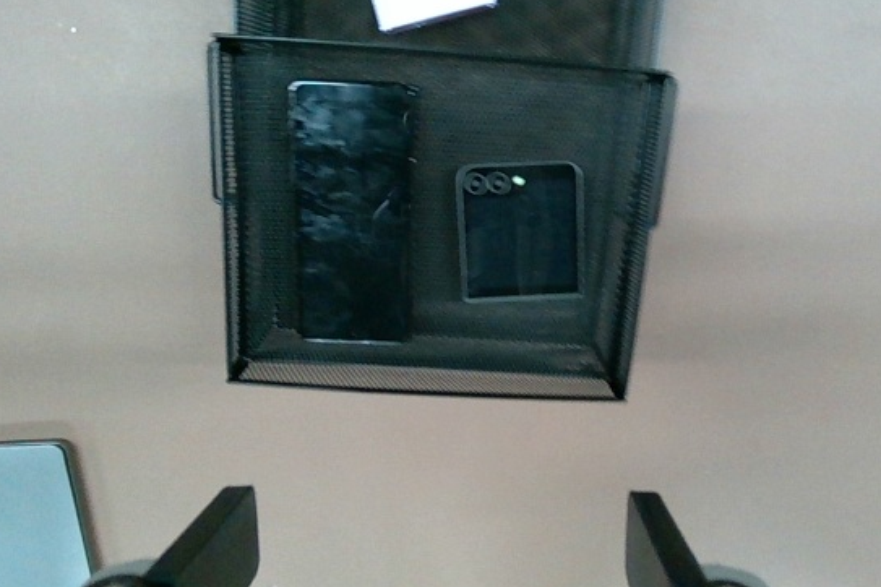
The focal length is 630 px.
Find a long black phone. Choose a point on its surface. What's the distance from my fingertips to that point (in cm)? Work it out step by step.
Where the fingertips would meet: pixel (448, 506), depth ~ 16.4 cm
Long black phone: pixel (349, 128), depth ~ 35.8 cm
Forward = object depth - fingertip depth = 35.8 - 16.4 = 19.4 cm
Right of the fingertips ~ -6.9 cm
Down from the fingertips ~ -14.5 cm
Straight-line distance = sqrt(forward**2 + right**2 + down**2) = sqrt(19.4**2 + (-6.9)**2 + (-14.5)**2) = 25.2 cm
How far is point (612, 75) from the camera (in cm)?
35.5
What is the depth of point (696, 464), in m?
0.576
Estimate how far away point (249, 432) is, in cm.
55.0
